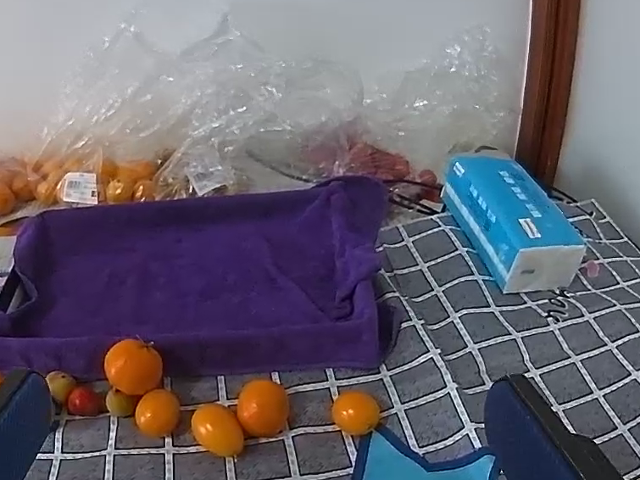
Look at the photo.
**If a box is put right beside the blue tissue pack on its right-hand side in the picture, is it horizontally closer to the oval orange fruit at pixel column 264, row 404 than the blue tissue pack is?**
no

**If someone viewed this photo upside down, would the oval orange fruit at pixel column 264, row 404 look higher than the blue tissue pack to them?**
yes

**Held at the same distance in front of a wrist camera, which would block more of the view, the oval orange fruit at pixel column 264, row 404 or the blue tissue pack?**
the blue tissue pack

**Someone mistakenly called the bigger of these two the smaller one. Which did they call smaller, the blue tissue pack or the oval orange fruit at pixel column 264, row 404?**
the blue tissue pack

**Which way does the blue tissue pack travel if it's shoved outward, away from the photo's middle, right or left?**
right

